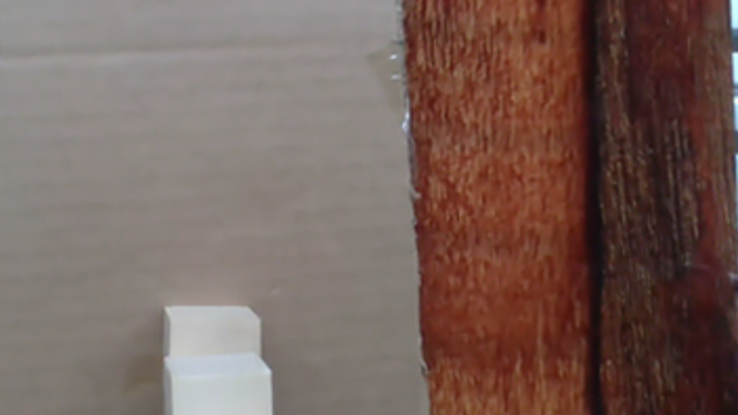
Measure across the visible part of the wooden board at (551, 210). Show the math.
True size ≈ 12.8 cm
Endpoints: (417, 215), (733, 205)
Size in the image = √((733 − 417)² + (215 − 205)²) = 316 px
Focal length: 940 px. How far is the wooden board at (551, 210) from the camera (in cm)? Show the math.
Depth = focal length × true size / size in the image = 940 × 12.8 / 316 = 38.1 cm
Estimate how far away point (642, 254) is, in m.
0.368
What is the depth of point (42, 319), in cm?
32.6
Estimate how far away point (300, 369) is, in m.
0.341
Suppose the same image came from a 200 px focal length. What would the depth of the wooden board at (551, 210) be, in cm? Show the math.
Depth = focal length × true size / size in the image = 200 × 12.8 / 316 = 8.1 cm
